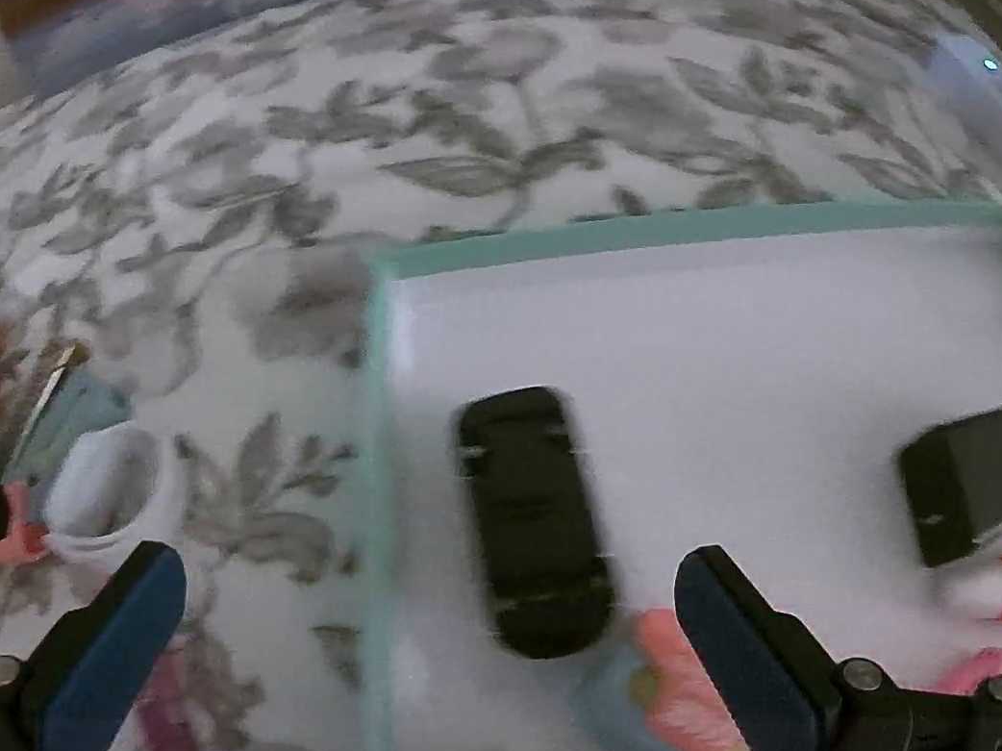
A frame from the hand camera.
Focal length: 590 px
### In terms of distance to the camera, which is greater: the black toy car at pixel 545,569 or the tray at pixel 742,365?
tray

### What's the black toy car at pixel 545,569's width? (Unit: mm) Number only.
30

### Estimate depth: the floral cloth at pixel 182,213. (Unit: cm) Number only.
27.2

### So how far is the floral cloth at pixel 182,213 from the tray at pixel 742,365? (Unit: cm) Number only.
25.9

